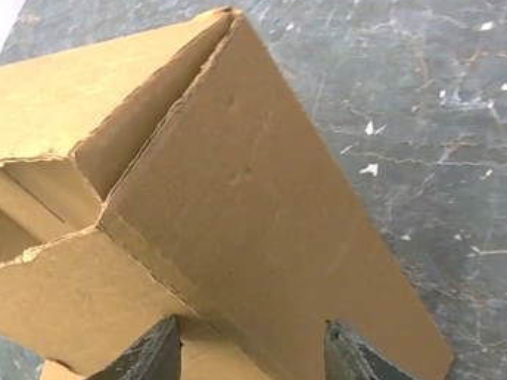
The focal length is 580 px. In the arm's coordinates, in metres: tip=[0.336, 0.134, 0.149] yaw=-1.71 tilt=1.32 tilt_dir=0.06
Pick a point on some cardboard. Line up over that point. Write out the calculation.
Cardboard: pixel (126, 183)
Spot straight below the gripper: (259, 334)
Error right in the picture ~ 0.002 m
Error up in the picture ~ 0.023 m
Picture right, in the arm's axes = (cos(yaw), sin(yaw)) = (cos(-1.71), sin(-1.71)) = (-0.139, -0.990)
Picture up, in the arm's axes = (-sin(yaw), cos(yaw)) = (0.990, -0.139)
Move = error right * picture right + error up * picture up = 0.002 * (-0.139, -0.990) + 0.023 * (0.990, -0.139) = (0.022, -0.005) m
Target = tip + move = (0.336, 0.134) + (0.022, -0.005) = (0.358, 0.129) m
Distance to move = sqrt(0.022**2 + (-0.005)**2) = 0.023 m
Lined up to begin with (within 0.02 m)? 0.023 >= 0.02, so no
